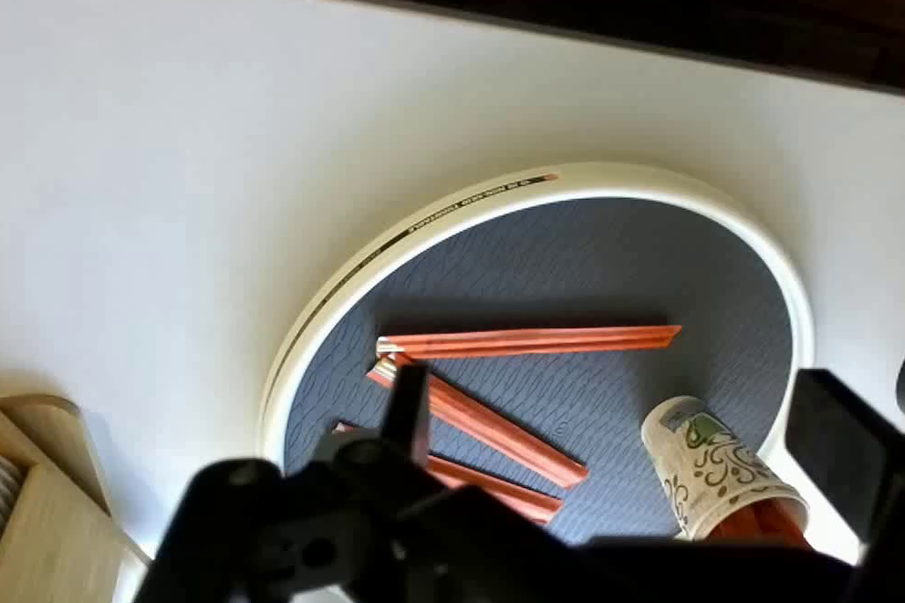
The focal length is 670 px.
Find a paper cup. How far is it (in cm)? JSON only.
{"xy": [714, 475], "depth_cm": 47.2}
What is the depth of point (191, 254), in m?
0.40
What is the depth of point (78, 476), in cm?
46.3
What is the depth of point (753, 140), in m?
0.45
